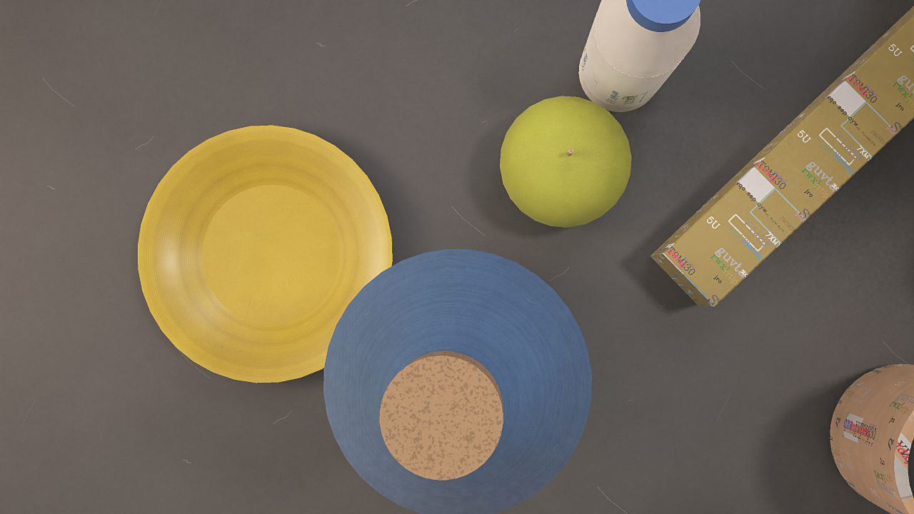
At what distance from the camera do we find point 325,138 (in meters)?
0.543

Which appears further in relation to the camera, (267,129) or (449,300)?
(267,129)

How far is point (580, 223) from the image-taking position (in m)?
0.496

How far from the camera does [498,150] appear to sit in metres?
0.537

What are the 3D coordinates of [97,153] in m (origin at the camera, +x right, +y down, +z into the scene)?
(-0.213, -0.062, 0.549)

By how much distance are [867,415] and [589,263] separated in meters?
0.165

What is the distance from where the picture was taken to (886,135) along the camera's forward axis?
0.484 metres

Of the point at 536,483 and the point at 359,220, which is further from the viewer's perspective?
the point at 359,220

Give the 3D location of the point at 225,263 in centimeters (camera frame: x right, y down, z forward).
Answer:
(-13.5, 0.4, 53.9)

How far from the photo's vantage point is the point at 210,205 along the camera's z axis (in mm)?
538

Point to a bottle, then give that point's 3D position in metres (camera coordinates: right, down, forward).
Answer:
(457,383), at (0.000, 0.031, 0.224)

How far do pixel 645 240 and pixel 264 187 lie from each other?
0.729 ft

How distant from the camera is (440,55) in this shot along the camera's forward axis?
1.774 feet

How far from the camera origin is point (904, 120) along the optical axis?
1.588ft

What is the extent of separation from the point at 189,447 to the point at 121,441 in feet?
0.133

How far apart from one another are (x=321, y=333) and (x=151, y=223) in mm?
115

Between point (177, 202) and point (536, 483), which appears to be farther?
point (177, 202)

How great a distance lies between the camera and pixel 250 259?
53.8 centimetres
